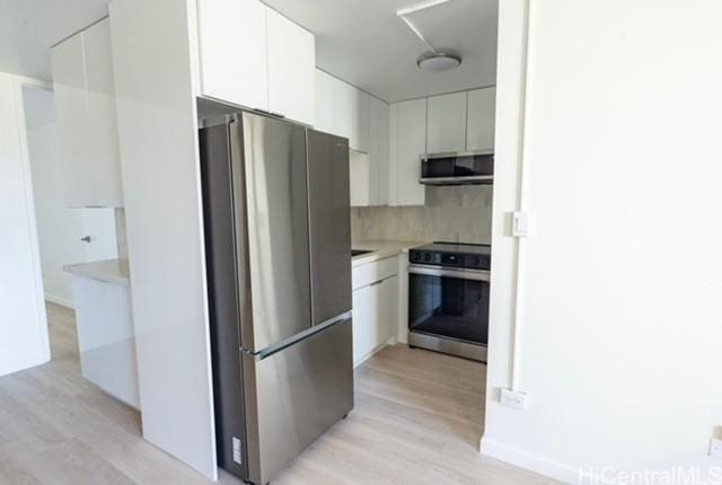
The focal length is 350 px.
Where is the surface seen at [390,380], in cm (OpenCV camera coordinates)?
(23, 106, 270)

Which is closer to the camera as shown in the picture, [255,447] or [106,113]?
[255,447]

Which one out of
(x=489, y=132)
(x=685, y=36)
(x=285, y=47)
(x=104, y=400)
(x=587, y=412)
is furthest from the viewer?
(x=489, y=132)

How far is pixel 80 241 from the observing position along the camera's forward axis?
432 centimetres

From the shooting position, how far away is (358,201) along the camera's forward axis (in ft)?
10.9

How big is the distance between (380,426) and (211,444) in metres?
0.96

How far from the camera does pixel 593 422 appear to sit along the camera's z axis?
161 centimetres

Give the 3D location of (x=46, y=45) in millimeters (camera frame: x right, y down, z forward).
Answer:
(-2017, -1264, 2266)

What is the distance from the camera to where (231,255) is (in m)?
1.54

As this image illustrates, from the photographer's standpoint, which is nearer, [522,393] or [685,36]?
[685,36]

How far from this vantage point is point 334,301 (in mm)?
2023

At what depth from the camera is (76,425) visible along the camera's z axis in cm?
214

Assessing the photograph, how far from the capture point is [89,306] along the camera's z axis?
240cm

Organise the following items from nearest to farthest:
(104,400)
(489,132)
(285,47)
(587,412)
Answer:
1. (587,412)
2. (285,47)
3. (104,400)
4. (489,132)

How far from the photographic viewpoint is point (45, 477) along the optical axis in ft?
5.69

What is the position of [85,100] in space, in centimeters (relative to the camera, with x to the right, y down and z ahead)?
(-171, -88, 219)

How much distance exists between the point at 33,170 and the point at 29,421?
154 inches

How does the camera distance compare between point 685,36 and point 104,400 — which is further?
point 104,400

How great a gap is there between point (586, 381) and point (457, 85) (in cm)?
244

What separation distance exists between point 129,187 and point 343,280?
125cm

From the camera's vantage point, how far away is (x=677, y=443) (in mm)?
1480

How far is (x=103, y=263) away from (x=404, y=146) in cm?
274

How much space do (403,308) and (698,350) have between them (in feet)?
7.02
